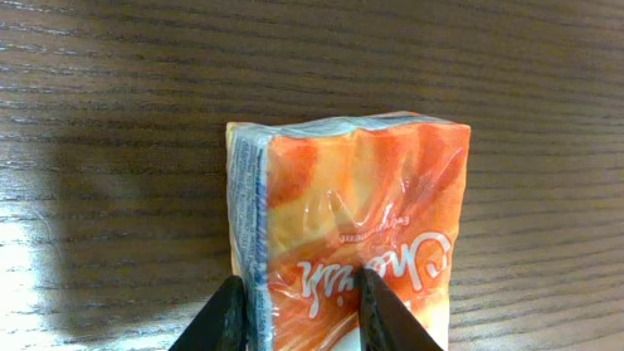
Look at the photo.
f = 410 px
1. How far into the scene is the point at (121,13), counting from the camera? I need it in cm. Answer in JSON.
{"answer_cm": 8.4}
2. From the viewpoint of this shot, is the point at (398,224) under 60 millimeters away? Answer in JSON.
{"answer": false}
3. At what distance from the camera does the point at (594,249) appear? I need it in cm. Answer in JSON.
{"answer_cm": 16.2}
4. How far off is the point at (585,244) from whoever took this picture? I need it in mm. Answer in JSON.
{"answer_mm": 159}
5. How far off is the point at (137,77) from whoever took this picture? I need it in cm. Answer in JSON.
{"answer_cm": 8.7}
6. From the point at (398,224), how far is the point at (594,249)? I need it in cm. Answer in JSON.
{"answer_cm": 11.5}
